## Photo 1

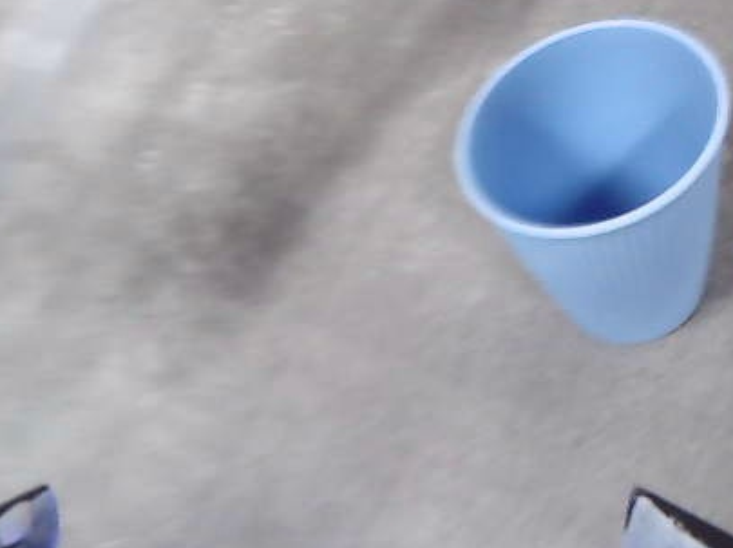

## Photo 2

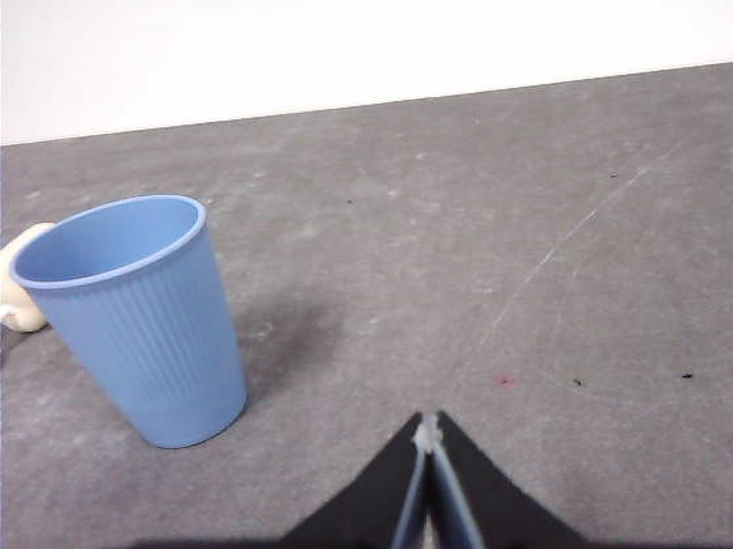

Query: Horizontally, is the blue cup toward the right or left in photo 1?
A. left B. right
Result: B
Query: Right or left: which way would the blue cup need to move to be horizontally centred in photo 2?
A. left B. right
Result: B
